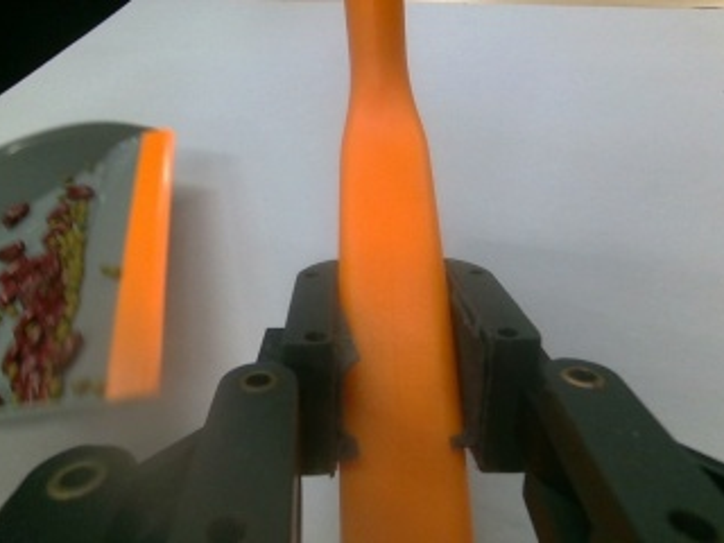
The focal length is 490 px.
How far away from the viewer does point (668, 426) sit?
0.522 feet

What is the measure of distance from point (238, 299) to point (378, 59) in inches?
5.48

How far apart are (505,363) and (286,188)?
21.9 cm

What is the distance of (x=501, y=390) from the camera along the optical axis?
77 millimetres

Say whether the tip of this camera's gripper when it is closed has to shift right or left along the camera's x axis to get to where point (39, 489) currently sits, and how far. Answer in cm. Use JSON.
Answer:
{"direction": "left", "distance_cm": 4.1}

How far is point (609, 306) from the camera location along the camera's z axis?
19.0 cm

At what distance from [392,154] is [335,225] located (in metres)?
0.134

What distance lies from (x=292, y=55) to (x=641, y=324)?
12.23 inches

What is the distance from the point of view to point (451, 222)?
0.234 m

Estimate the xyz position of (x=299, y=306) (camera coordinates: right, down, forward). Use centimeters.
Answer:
(-1.1, 0.6, 8.8)

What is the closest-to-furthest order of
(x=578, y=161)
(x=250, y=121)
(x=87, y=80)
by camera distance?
(x=578, y=161)
(x=250, y=121)
(x=87, y=80)

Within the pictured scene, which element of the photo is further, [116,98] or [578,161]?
[116,98]

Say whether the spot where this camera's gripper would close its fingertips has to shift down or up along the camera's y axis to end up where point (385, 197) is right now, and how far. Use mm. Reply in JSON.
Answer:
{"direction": "up", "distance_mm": 22}

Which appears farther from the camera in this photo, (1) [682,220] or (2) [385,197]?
(1) [682,220]

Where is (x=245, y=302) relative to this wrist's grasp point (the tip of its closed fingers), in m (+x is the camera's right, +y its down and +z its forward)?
(-0.059, 0.008, 0.115)

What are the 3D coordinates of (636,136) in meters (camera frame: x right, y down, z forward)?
(0.135, -0.066, 0.245)

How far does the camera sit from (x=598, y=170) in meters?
0.236

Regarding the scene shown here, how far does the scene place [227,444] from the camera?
0.057 metres

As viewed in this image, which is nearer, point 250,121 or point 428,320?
point 428,320

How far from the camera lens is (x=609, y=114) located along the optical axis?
259 millimetres

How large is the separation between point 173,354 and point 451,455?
0.169 meters

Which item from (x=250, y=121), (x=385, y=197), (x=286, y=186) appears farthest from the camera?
(x=250, y=121)

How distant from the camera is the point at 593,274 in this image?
0.200 m

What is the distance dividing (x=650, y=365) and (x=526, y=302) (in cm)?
4.8

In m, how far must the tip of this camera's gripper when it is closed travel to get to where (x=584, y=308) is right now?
0.113

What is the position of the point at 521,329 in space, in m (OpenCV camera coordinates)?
(0.025, 0.009, 0.077)

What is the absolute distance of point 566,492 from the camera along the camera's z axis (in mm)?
65
